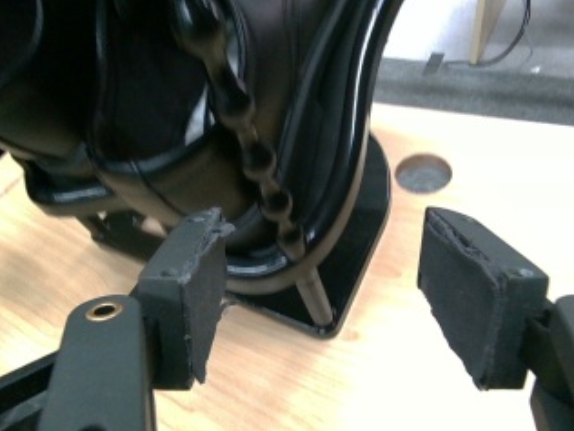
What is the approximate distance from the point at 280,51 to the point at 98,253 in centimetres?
30.2

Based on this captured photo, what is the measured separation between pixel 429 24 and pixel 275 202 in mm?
1799

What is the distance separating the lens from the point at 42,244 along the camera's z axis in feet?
1.385

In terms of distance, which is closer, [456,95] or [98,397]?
[98,397]

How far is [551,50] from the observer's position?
139.4 cm

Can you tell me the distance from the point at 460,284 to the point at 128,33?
0.537 ft

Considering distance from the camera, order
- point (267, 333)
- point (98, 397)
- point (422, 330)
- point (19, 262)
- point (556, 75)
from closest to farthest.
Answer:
1. point (98, 397)
2. point (422, 330)
3. point (267, 333)
4. point (19, 262)
5. point (556, 75)

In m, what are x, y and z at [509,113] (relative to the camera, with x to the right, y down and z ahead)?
(0.716, -0.327, 1.256)

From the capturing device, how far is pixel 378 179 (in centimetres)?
35.0

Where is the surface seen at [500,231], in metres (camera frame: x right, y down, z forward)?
(0.165, 0.013, 0.303)

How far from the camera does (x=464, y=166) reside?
350 mm

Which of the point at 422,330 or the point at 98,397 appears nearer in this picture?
the point at 98,397

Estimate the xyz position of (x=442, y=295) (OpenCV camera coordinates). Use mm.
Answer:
(37, 19, 92)

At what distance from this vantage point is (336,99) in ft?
0.723

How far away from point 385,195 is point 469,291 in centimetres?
26.4

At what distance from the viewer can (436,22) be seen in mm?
1661

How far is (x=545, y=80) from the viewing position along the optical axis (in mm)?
1309

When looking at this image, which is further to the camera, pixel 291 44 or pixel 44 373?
pixel 291 44

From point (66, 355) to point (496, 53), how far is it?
5.662ft

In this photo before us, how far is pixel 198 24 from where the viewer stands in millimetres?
120

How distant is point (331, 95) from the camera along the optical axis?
22.1cm

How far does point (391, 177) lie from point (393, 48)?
1469 millimetres

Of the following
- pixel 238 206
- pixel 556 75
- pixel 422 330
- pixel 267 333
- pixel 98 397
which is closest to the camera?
pixel 98 397
